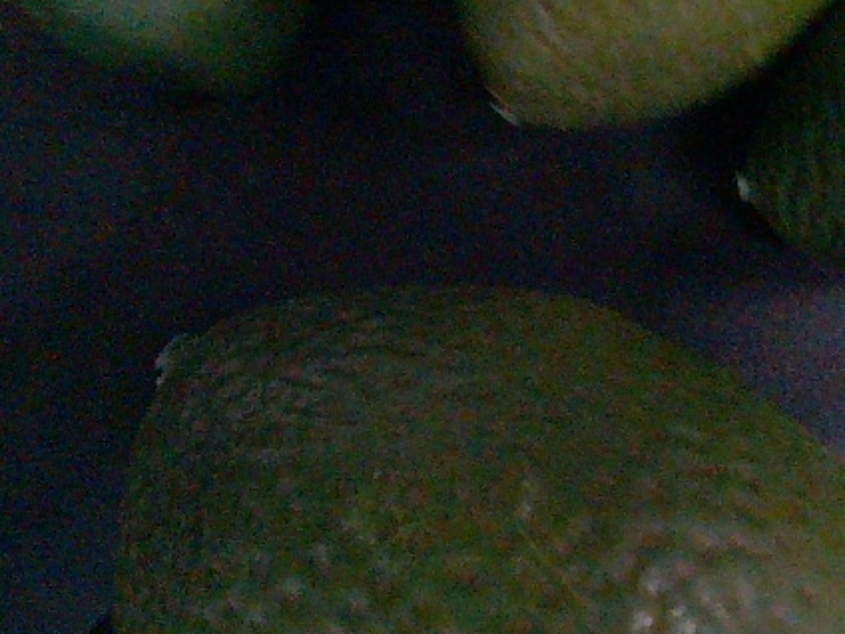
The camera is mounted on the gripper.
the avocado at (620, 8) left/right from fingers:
1.3 cm right
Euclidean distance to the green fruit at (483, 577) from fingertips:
4.6 cm
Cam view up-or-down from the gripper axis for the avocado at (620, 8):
Up
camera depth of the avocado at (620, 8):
10.4 cm
